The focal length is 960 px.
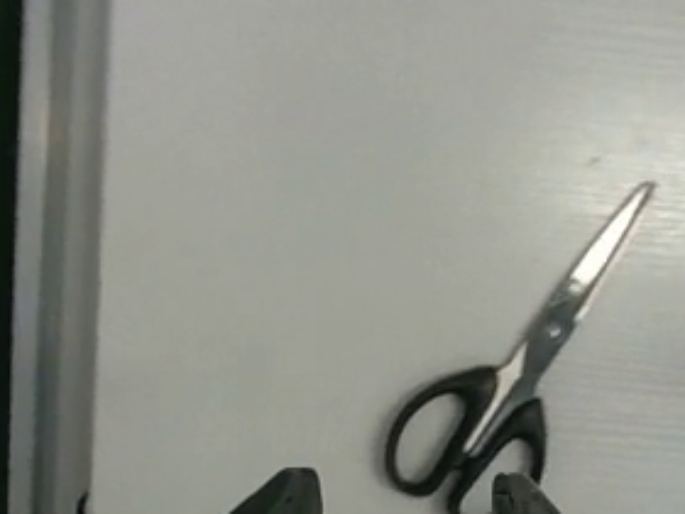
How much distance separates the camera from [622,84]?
0.379 metres

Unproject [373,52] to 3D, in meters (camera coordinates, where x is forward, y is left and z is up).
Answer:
(0.376, -0.011, 0.077)

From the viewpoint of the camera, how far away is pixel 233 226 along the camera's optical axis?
1.230ft

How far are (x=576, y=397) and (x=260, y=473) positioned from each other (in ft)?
0.428

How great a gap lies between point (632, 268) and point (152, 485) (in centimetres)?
20.9

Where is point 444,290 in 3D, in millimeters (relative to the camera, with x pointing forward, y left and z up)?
(378, -39, -12)

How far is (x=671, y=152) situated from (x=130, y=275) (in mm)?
217

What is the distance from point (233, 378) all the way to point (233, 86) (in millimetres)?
110

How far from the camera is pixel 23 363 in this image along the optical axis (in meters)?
0.410

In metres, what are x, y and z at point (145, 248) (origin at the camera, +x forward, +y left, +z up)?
(0.374, 0.075, 0.003)

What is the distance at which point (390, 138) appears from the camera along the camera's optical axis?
0.376 metres

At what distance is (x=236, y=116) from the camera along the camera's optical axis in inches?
14.75

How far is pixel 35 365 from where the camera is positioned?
0.409m

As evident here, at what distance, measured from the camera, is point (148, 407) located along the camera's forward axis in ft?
1.232

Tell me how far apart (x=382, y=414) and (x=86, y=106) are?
0.163m

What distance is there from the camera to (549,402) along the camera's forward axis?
0.381 meters

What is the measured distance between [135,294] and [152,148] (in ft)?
0.181

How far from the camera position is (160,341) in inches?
14.77
